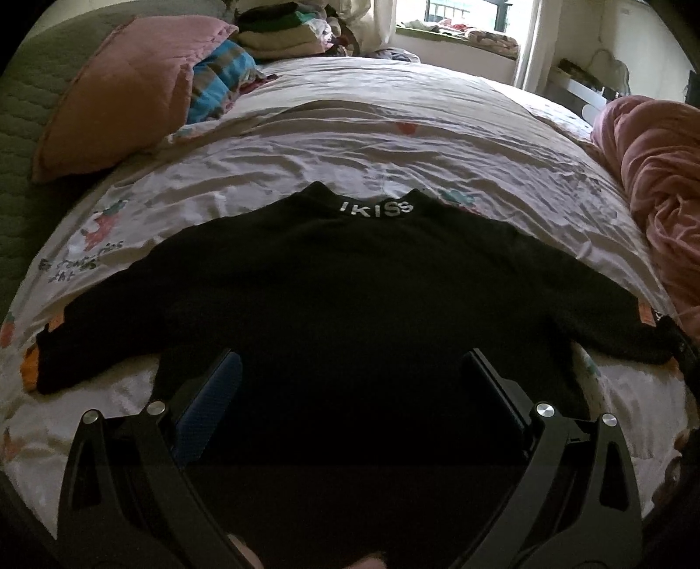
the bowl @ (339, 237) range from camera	Can't see any bowl
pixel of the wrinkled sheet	(350, 145)
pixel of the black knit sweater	(350, 298)
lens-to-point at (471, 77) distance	105.8 cm
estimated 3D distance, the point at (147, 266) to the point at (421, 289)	31.2 cm
